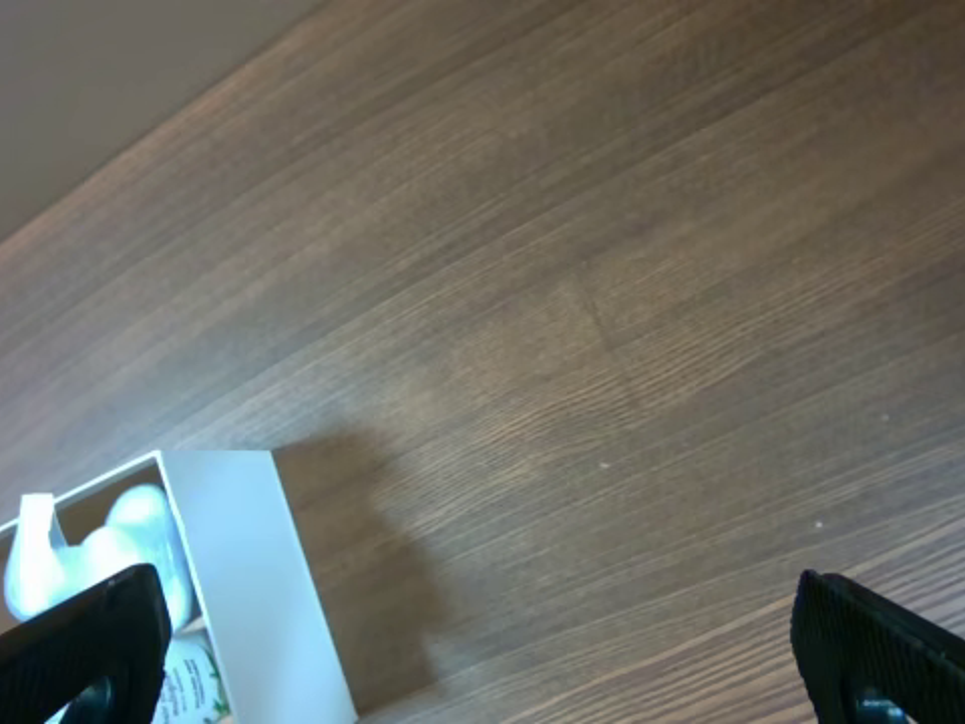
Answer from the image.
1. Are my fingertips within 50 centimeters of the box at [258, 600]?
yes
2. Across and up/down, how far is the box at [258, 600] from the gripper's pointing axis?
left by 13.9 centimeters, down by 21.0 centimeters
